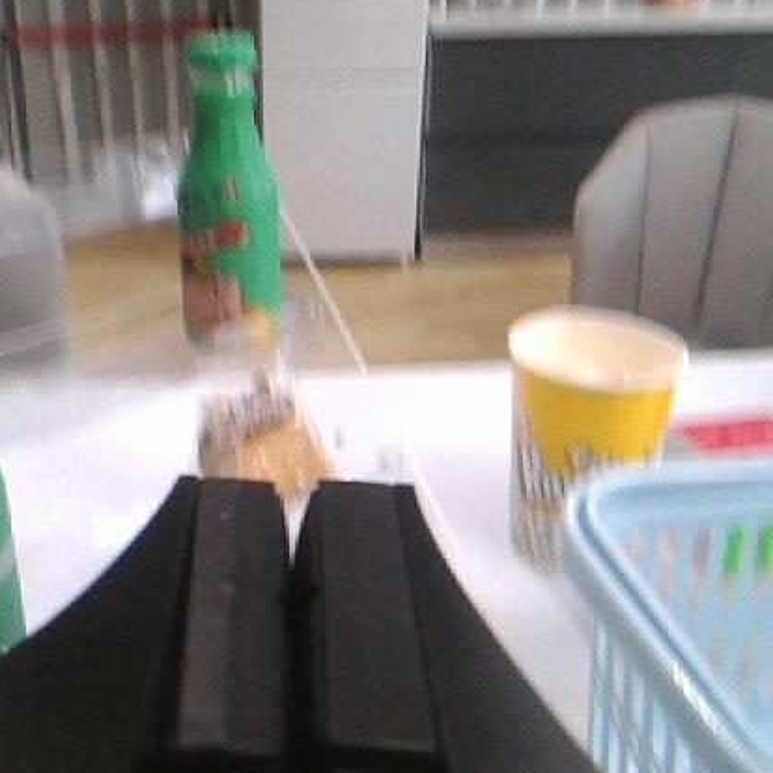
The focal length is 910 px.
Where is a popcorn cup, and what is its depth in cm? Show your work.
Pixel: (624, 351)
Edges: (513, 439), (661, 437)
Size in pixels = sqrt((661 - 513)^2 + (439 - 437)^2) = 148 px
Real size ≈ 9.9 cm
Distance from the camera = focal length * real size / size in pixels = 910 * 9.9 / 148 = 60.9 cm
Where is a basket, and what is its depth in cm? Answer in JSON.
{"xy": [732, 579], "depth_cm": 49.9}
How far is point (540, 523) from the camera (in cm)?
67.8
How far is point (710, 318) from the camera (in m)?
1.793
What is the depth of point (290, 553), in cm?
10.1
